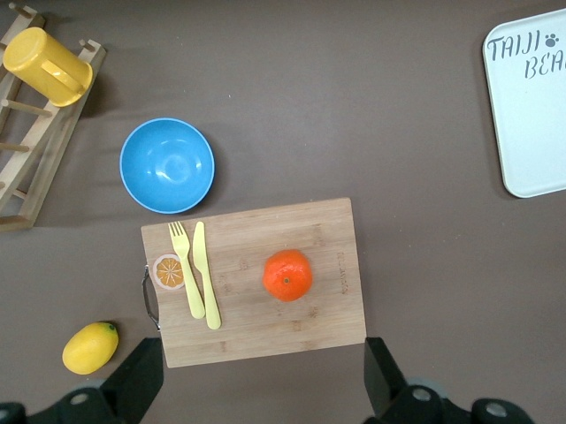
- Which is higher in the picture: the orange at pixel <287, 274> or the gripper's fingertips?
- In the picture, the orange at pixel <287, 274> appears higher than the gripper's fingertips.
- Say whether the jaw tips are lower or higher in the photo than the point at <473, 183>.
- In the photo, the jaw tips appear lower than the point at <473, 183>.
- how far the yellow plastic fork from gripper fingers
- The gap is 15.5 inches.
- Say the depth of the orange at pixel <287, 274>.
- It's 18.8 inches away.
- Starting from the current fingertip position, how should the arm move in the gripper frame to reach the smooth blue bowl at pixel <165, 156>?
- Head 6.8 inches left, 4.7 inches up and 14.3 inches forward.
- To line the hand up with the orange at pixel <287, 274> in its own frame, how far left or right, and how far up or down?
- The in-plane displacement from the gripper axis to the orange at pixel <287, 274> amounts to 0.5 inches right and 1.8 inches down.
